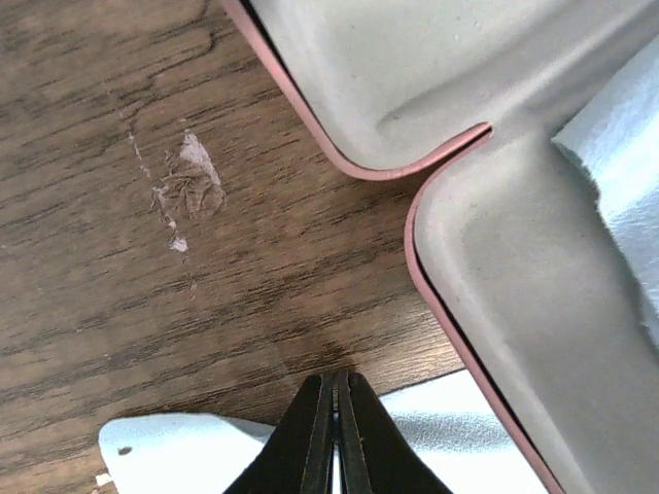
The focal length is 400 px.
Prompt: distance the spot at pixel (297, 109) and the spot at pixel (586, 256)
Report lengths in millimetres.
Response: 72 mm.

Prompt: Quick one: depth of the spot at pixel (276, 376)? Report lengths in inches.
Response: 3.7 in.

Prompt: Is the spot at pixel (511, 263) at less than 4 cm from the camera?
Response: No.

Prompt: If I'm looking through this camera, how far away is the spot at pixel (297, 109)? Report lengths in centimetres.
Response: 7.2 cm.

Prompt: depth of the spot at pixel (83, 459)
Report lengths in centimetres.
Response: 9.8 cm.

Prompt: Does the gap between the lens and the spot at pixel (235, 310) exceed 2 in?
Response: Yes.

